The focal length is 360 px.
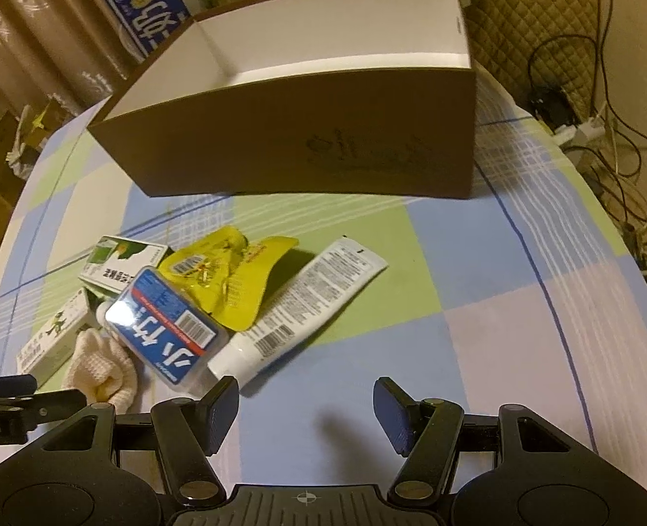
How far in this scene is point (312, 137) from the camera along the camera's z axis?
257 mm

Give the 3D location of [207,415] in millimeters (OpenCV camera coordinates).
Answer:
(-33, 43, 95)

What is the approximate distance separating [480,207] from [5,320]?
0.594 meters

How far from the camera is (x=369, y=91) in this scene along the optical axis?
0.687ft

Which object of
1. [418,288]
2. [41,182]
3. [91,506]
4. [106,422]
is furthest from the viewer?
[41,182]

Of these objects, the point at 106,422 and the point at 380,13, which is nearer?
the point at 106,422

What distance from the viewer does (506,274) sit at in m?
0.232

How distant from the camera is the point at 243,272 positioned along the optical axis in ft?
0.825

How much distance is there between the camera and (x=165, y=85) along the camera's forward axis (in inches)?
15.08

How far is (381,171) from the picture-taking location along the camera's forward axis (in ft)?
0.895

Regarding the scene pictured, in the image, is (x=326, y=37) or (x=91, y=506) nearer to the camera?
(x=91, y=506)

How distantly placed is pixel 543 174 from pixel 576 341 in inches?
5.84

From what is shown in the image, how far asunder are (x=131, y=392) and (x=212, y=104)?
0.228 meters

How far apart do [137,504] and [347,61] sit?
0.486m

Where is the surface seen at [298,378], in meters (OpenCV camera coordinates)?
(-0.016, 0.076, 0.232)

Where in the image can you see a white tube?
(307,316)

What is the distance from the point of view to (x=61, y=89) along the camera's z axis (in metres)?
1.300

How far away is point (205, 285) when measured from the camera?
0.851 feet
